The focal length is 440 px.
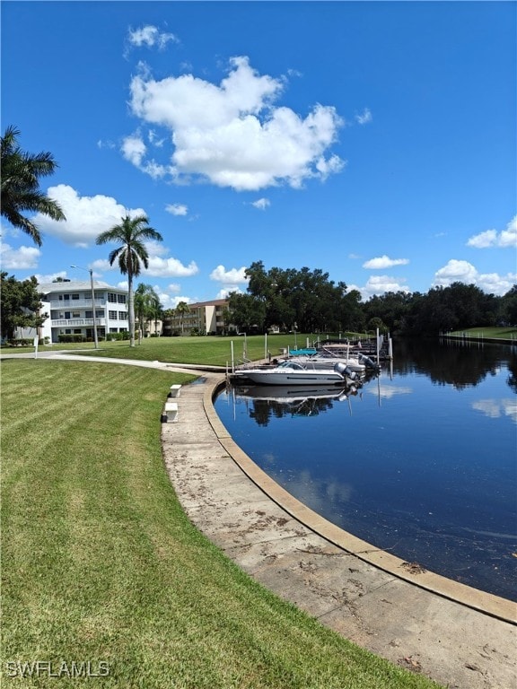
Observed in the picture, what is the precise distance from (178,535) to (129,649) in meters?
2.66

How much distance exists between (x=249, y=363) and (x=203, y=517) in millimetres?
30425

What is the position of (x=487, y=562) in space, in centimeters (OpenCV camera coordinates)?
(359, 342, 686)

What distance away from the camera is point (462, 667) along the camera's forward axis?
12.5 feet

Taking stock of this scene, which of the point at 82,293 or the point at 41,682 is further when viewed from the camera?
the point at 82,293

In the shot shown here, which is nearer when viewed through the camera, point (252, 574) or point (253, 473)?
point (252, 574)

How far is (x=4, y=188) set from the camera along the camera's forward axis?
78.4ft

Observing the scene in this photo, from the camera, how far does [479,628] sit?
14.3 feet

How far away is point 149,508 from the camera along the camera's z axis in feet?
22.5

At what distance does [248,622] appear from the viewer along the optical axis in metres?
4.04

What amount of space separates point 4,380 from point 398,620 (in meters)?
15.1

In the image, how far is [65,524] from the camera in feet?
18.4

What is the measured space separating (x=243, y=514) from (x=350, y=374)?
79.1 feet

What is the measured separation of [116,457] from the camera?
9.37 m

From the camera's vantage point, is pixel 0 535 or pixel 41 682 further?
pixel 0 535

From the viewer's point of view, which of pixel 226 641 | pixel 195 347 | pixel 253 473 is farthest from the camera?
pixel 195 347

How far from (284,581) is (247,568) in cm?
56

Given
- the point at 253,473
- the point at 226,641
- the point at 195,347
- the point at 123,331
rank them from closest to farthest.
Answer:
the point at 226,641
the point at 253,473
the point at 195,347
the point at 123,331

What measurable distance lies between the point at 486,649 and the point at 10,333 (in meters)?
61.1

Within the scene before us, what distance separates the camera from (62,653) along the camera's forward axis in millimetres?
3320

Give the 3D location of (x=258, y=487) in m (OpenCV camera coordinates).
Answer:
(0.01, 2.78, 8.50)

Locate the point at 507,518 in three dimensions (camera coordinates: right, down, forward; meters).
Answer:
(4.91, 3.42, 8.62)

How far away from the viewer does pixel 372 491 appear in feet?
32.7
